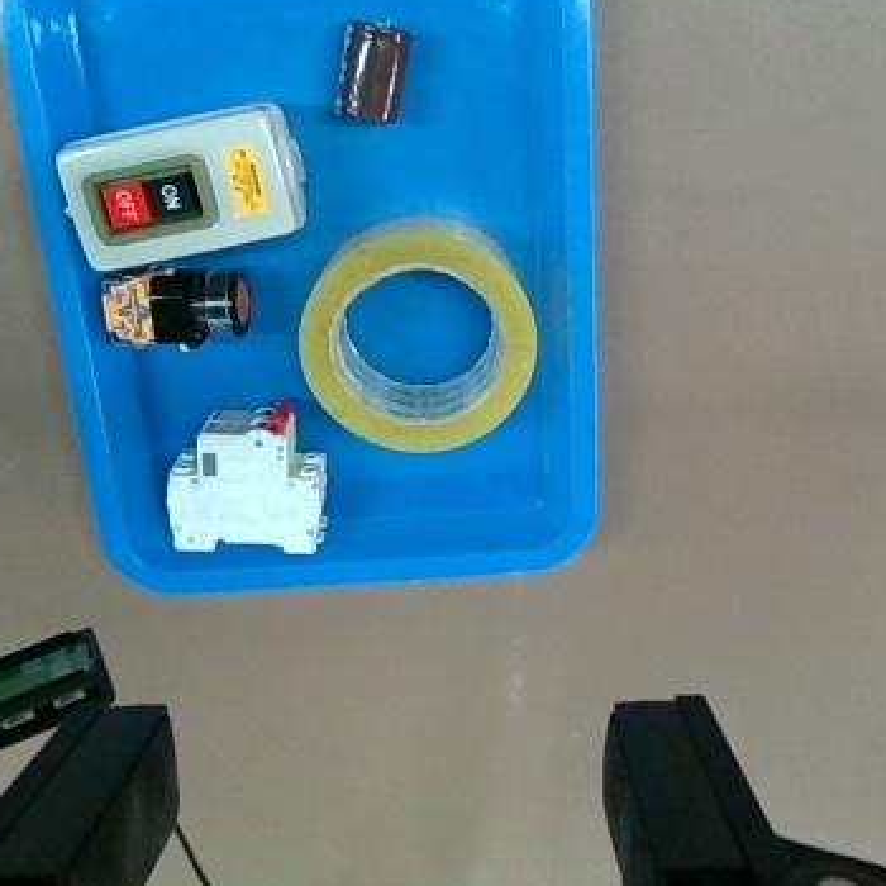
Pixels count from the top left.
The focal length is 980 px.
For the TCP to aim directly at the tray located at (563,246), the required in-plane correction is six centimetres to the right and ten centimetres up.
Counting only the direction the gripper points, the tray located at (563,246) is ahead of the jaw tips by thirty-two centimetres.
